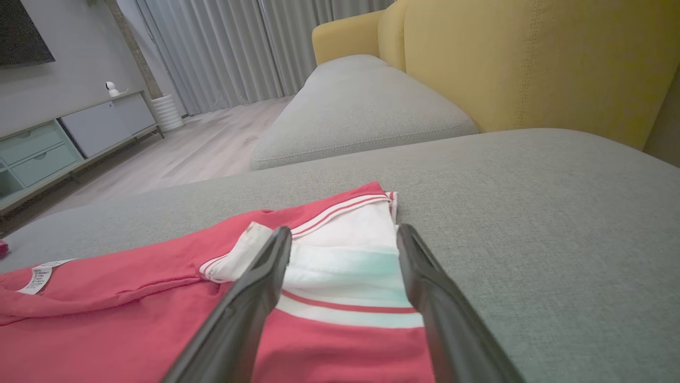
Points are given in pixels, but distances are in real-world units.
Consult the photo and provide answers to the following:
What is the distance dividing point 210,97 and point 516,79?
3946 mm

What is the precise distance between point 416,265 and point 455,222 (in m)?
0.162

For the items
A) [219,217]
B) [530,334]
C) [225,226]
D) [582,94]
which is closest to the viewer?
[530,334]

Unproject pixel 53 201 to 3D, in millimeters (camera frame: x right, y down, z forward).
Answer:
(-1997, -79, 1734)

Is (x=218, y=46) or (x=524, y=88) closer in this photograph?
(x=524, y=88)

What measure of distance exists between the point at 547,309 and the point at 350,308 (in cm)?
12.2

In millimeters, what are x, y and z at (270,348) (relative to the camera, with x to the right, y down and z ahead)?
(-40, 78, 150)

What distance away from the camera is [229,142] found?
81.94 inches

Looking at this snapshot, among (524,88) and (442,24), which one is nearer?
(524,88)

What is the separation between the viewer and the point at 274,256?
0.091 meters

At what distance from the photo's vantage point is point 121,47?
8.738ft

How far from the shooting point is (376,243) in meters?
0.199

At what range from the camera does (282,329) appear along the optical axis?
0.161 meters

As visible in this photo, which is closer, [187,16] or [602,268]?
[602,268]

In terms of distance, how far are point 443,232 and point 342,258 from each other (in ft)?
0.313

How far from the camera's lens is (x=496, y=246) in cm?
20.1

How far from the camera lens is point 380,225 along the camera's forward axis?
0.711 feet

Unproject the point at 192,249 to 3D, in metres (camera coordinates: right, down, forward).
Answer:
(-0.131, 0.032, 0.231)

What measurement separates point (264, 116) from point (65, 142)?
1548mm

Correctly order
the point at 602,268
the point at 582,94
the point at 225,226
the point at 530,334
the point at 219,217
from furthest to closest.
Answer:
the point at 582,94 > the point at 219,217 > the point at 225,226 > the point at 602,268 > the point at 530,334

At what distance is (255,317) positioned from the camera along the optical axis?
7.3cm

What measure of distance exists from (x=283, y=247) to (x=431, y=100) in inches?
27.88

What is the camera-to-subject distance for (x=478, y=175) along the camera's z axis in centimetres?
28.7
